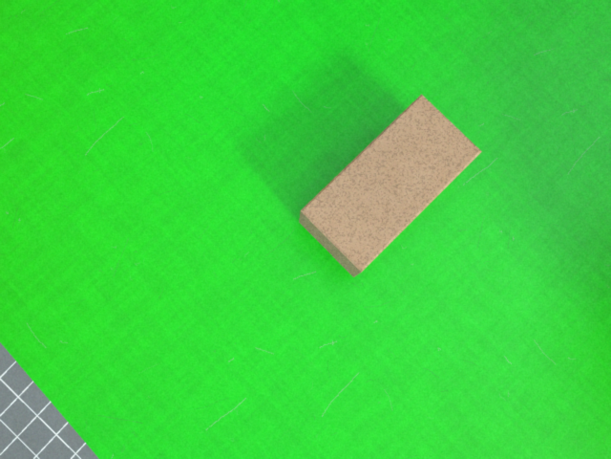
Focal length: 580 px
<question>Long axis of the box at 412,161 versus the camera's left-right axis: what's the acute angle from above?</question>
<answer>45 deg</answer>
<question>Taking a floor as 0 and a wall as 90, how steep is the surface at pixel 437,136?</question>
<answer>0 deg</answer>
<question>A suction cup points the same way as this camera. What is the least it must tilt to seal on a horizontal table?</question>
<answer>9 deg</answer>
